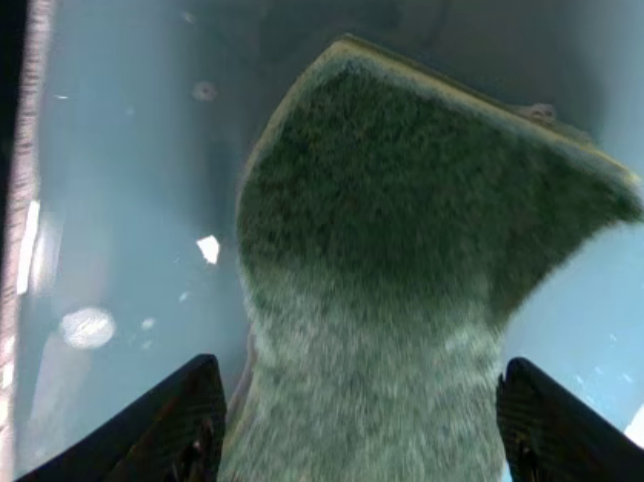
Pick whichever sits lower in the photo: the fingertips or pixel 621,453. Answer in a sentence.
In the photo, pixel 621,453 appears lower than the fingertips.
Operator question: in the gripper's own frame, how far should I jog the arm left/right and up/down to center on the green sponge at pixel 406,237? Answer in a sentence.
It's 0.9 cm to the right and 2.5 cm up in the gripper's frame.
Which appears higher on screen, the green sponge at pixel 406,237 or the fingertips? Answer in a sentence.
In the picture, the green sponge at pixel 406,237 appears higher than the fingertips.
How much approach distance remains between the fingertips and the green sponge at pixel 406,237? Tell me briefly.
1.3 cm along the approach axis.
